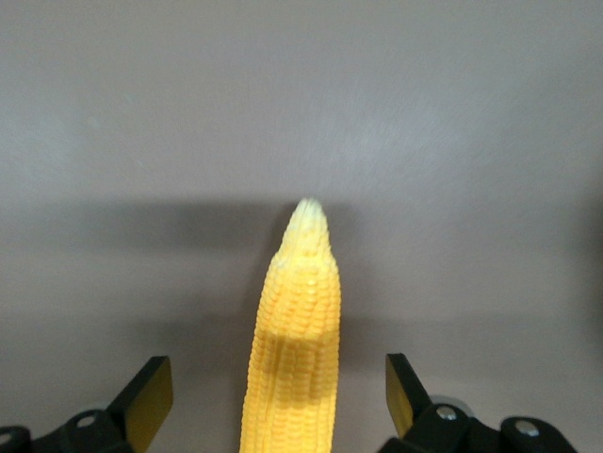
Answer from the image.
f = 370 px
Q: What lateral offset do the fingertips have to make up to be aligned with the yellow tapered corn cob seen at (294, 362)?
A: right 0.007 m
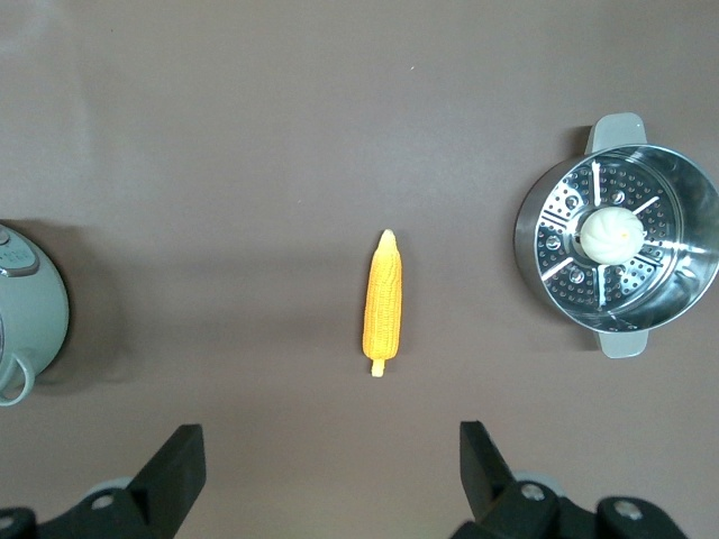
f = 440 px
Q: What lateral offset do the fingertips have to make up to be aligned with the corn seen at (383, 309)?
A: right 0.044 m
